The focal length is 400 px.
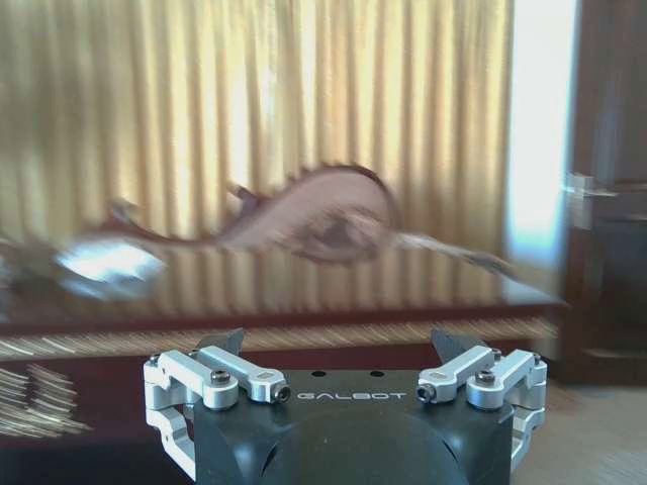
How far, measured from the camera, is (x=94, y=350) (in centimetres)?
41.4

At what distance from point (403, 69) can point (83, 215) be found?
2233 millimetres

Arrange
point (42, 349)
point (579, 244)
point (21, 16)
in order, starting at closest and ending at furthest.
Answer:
point (42, 349) < point (579, 244) < point (21, 16)

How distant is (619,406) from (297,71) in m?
2.411

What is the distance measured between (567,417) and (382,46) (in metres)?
2.263

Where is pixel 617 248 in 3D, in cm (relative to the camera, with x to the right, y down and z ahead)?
(133.5, 1.4, 175.9)

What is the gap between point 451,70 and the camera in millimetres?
2584

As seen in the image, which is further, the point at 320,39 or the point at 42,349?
the point at 320,39

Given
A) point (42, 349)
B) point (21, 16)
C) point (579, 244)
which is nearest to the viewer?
point (42, 349)

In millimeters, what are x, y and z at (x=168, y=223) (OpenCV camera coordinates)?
(-955, -134, 2496)

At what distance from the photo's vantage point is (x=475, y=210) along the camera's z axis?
272.0 centimetres

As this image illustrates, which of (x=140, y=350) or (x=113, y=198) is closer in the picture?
(x=140, y=350)

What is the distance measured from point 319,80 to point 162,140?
1054mm

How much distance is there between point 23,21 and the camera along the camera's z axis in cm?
225.0

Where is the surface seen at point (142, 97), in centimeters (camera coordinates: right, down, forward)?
(-107.4, -89.4, 237.7)

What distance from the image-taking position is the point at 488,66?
2.608 metres

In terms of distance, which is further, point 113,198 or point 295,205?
point 113,198

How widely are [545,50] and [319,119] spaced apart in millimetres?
1273

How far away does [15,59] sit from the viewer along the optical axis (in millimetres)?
2270

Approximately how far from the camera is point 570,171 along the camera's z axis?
1.773m

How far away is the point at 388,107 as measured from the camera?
257.0cm

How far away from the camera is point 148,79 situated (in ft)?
7.764

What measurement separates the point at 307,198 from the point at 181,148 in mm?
989
